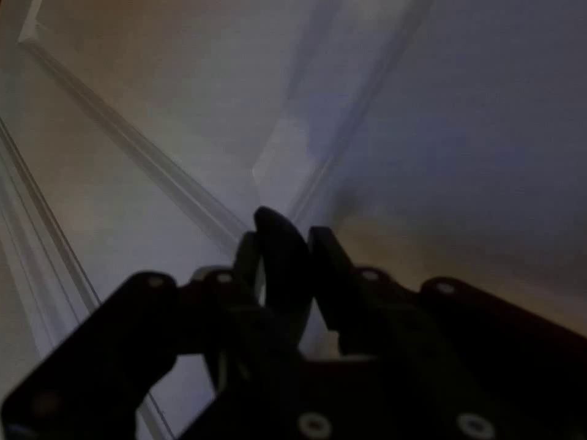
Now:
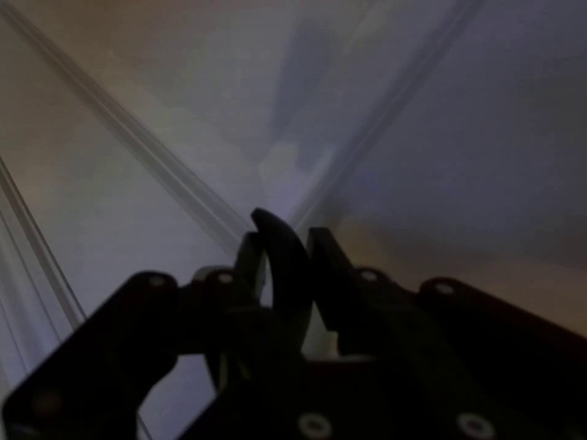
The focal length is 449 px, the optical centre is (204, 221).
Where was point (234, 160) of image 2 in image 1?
[231, 166]
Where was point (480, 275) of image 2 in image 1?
[457, 255]
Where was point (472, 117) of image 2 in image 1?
[440, 98]
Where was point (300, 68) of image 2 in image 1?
[282, 71]
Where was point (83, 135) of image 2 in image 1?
[103, 158]
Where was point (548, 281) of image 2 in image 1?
[522, 256]
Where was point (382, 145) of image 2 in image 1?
[359, 137]
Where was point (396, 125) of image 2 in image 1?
[371, 114]
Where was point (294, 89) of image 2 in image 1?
[279, 92]
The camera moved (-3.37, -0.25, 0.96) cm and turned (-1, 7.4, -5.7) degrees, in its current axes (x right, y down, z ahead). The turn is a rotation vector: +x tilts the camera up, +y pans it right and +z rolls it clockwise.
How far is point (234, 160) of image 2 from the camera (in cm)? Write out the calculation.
Same point in image 1: (231, 166)
Lens distortion: small
With the camera's turn undone = (231, 166) rotated by (1, -7.4, 5.7) degrees = (179, 158)
Disparity in x = 179 − 234 = -55 px
Pixels from centre = 179 − 204 = -25 px
Depth = (focal length × move right − pixels from centre × move ahead) ÷ disparity = (449 × (-3.37) − (-25) × 0.96) ÷ (-55) = (-1513.13 − (-24)) ÷ (-55) = -1489.13 ÷ (-55) = 27.1 cm
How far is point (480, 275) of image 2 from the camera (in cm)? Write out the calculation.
Same point in image 1: (457, 255)
Lens distortion: small
With the camera's turn undone = (457, 255) rotated by (1, -7.4, 5.7) degrees = (381, 266)
Disparity in x = 381 − 480 = -99 px
Pixels from centre = 381 − 204 = 177 px
Depth = (focal length × move right − pixels from centre × move ahead) ÷ disparity = (449 × (-3.37) − 177 × 0.96) ÷ (-99) = (-1513.13 − 169.92) ÷ (-99) = -1683.05 ÷ (-99) = 17.0 cm
